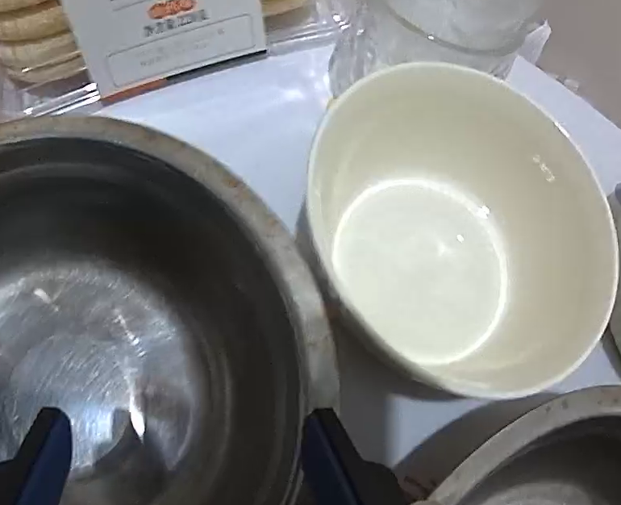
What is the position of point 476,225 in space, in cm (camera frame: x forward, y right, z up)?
(21.6, 7.6, 1.3)

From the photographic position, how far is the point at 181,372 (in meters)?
0.176

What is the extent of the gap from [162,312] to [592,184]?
0.171 m

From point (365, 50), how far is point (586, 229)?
0.110 meters

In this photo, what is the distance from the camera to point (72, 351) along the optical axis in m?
0.172

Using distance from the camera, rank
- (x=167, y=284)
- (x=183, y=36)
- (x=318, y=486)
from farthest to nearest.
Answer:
(x=183, y=36) > (x=167, y=284) > (x=318, y=486)

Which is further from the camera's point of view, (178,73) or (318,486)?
(178,73)

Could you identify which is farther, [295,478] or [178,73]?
[178,73]

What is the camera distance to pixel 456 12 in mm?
152

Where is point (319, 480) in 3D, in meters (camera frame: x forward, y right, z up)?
(0.098, 0.004, -0.048)

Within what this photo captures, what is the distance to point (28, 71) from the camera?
18.6 centimetres

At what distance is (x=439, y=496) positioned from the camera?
12.5 cm

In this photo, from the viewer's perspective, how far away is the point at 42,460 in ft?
0.270

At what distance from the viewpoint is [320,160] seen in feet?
0.497

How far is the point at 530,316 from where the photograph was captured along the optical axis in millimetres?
184

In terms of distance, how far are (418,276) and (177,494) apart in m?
0.127

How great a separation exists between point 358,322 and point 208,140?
117mm

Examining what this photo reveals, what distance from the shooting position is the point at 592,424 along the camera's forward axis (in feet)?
0.476

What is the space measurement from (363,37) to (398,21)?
25 millimetres

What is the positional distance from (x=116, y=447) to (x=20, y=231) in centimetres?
9.0

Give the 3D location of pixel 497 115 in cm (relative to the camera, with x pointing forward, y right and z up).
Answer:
(17.7, 7.4, 5.2)

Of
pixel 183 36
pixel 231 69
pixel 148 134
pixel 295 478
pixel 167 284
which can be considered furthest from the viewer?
pixel 231 69

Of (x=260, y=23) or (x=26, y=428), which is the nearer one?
(x=26, y=428)
